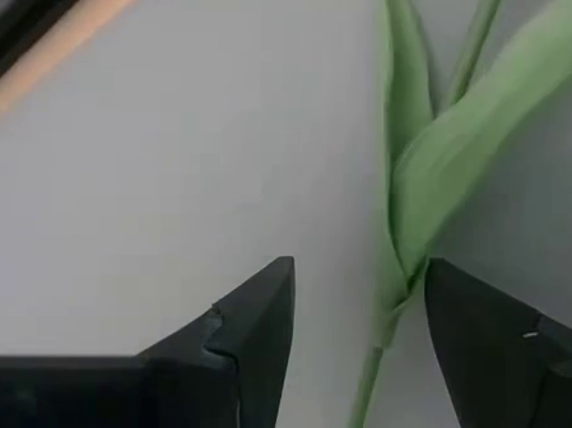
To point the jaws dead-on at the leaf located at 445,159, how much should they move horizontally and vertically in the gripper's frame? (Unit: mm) 21 millimetres right, then 28 millimetres up.
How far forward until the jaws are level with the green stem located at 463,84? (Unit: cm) 1.2 centimetres.
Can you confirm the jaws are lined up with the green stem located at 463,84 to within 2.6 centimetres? No.
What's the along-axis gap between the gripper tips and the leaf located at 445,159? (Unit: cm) 0.8 centimetres.
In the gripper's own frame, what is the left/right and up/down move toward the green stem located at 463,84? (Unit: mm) 25 millimetres right, then 47 millimetres up.
